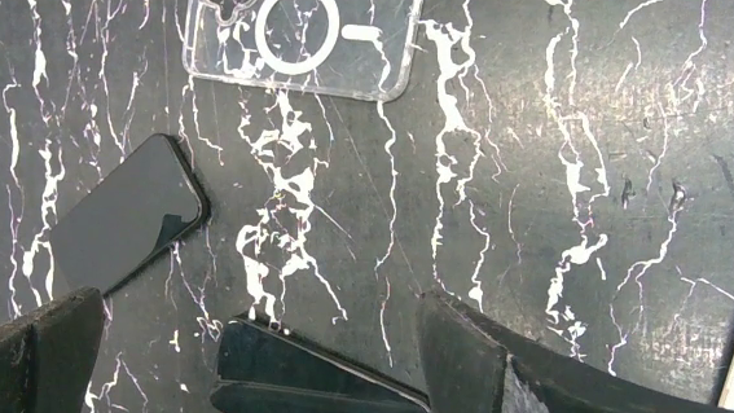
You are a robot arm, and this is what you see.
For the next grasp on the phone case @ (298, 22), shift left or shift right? right
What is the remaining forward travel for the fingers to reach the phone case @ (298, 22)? approximately 23.8 centimeters
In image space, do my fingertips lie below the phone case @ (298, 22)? yes
